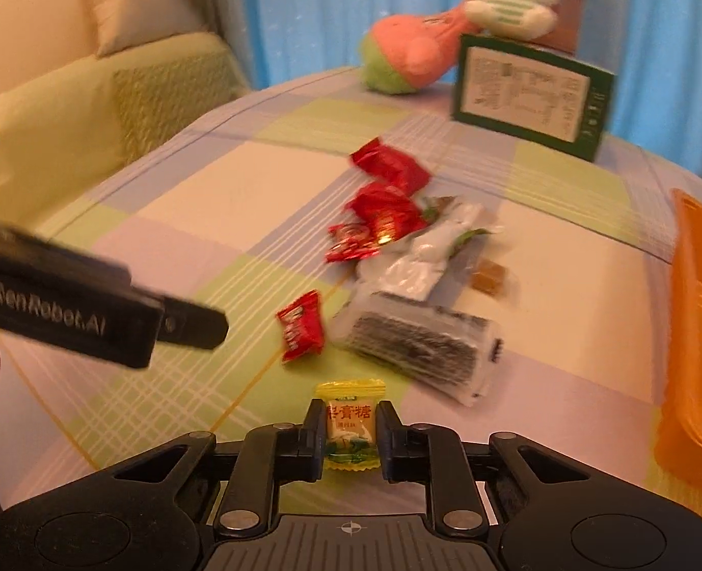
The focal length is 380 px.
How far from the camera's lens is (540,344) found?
20.5 centimetres

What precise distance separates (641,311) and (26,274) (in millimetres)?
335

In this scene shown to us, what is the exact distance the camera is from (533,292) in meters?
0.237

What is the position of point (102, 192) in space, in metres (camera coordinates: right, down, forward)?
(-0.277, -0.110, 0.354)

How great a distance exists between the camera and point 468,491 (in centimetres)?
6.2

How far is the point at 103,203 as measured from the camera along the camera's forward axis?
0.336 meters

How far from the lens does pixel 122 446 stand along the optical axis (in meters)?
0.158

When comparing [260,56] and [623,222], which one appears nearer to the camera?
[623,222]

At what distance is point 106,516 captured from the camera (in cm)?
4.7

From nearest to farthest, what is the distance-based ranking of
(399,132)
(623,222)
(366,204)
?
(366,204) < (623,222) < (399,132)

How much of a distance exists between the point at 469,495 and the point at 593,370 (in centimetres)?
17.8

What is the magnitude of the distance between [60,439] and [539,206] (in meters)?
0.406

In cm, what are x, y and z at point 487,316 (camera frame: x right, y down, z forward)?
(8.3, 1.8, 22.2)

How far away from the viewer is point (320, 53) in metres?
1.076

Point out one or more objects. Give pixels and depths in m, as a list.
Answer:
- small red candy (301, 326): 0.193 m
- yellow candy (350, 399): 0.136 m

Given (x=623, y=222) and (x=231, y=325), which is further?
(x=623, y=222)

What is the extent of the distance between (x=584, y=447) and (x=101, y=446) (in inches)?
9.95

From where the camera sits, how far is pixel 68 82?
2.724 ft
